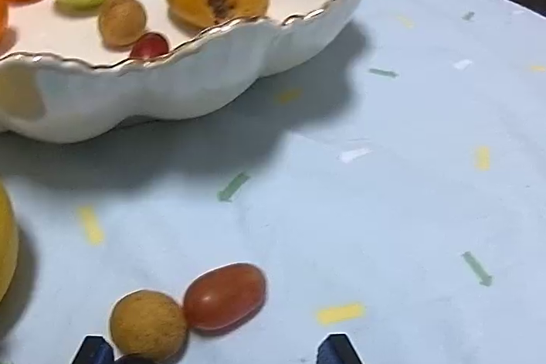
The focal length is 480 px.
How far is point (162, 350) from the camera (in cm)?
13.2
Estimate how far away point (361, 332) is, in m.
0.143
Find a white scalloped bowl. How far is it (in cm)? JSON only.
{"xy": [205, 90], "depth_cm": 15.3}
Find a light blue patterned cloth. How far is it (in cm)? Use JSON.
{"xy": [476, 231], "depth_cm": 16.4}
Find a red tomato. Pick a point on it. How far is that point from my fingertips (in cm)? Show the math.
Where the fingertips would meet: pixel (216, 353), depth ≈ 12.9 cm
Red tomato: pixel (224, 296), depth ≈ 13.8 cm
Ahead = object depth − fingertip depth = 13.8 − 12.9 = 0.9 cm
Right of the fingertips ≈ 0.2 cm
Down from the fingertips ≈ -1.5 cm
Total distance = √(ahead² + right² + down²) = √(0.9² + 0.2² + (-1.5)²) = 1.8 cm
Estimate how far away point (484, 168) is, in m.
0.184
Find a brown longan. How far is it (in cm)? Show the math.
Location: (149, 324)
Edges: (108, 316), (187, 333)
Span in the image = √((187 − 108)² + (333 − 316)²) = 81 px
True span ≈ 2.4 cm
Depth = focal length × true span / span in the image = 480 × 2.4 / 81 = 14.2 cm
